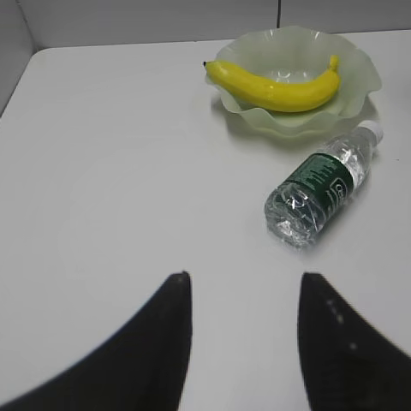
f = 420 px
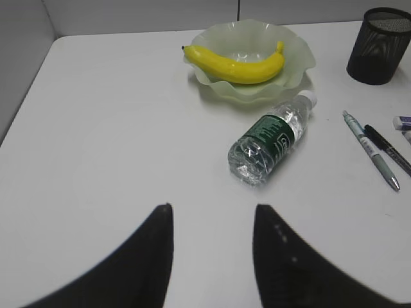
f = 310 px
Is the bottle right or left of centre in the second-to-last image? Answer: right
